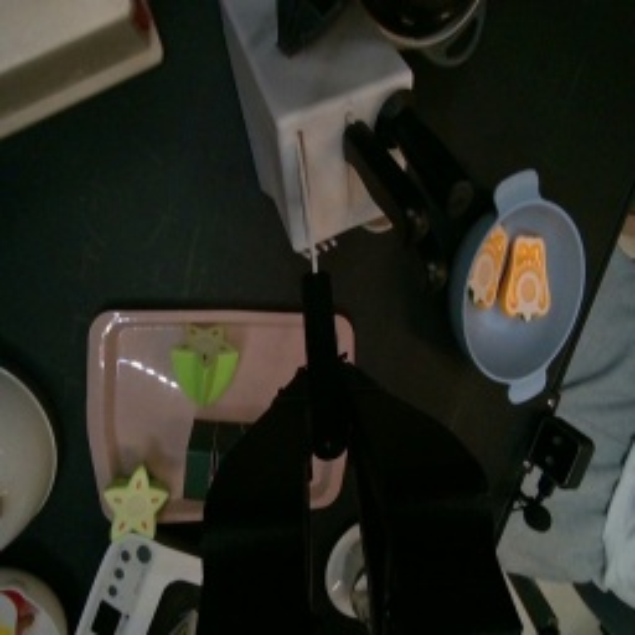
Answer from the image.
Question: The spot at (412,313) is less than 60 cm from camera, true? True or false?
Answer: True

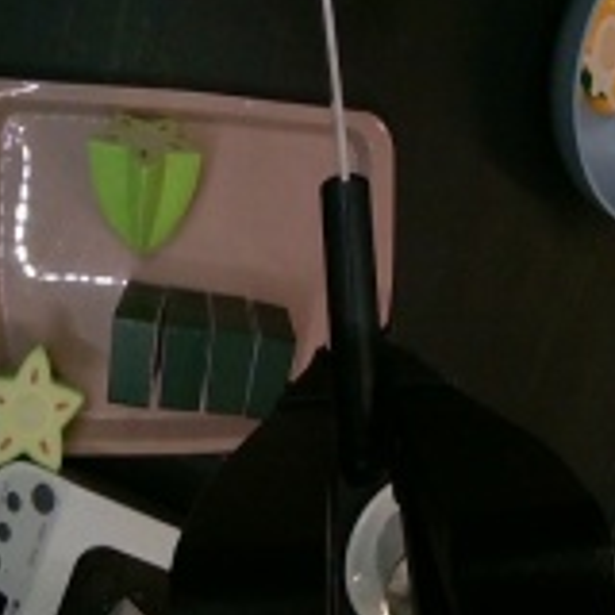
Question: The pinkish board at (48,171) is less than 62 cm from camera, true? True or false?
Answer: True

